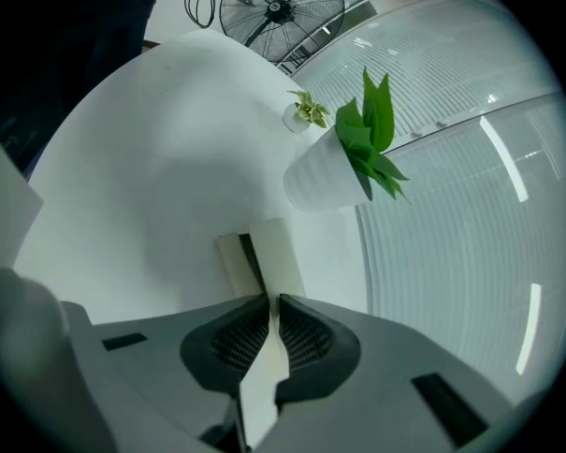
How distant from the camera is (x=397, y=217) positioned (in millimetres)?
363

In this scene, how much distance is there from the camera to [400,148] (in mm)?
349

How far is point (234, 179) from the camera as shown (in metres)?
0.157

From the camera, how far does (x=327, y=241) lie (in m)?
0.278

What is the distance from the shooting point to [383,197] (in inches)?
15.70

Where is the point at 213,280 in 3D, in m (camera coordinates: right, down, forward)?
(-0.065, 0.051, 0.120)

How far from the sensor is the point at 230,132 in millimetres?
165

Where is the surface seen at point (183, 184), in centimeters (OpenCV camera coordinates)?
(-9.5, -4.0, 11.6)

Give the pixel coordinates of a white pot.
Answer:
(322, 176)

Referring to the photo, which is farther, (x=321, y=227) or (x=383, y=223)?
(x=383, y=223)

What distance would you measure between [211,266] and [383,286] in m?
0.475

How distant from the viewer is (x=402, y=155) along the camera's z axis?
34.8 centimetres

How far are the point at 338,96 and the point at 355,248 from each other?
0.719 metres

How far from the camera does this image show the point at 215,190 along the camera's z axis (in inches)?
5.47

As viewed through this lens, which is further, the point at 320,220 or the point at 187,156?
the point at 320,220

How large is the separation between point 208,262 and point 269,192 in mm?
121

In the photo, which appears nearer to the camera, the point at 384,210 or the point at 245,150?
the point at 245,150

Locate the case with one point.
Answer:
[277,251]

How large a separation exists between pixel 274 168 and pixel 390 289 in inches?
18.16
